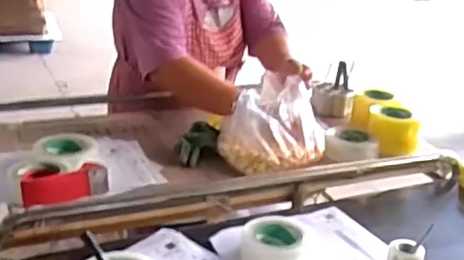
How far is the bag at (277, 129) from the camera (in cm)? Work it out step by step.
Edges: (217, 142), (325, 141)
True size ≈ 23.9 cm
Size in pixels = √((325 − 217)² + (142 − 141)²) = 108 px
Focal length ≈ 610 px
Distance = focal length × true size / size in pixels = 610 × 23.9 / 108 = 135.0 cm
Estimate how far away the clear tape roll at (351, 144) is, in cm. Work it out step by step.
Edges: (325, 144), (378, 144)
True size ≈ 11.9 cm
Size in pixels = 378 − 325 = 53 px
Distance = focal length × true size / size in pixels = 610 × 11.9 / 53 = 137.0 cm
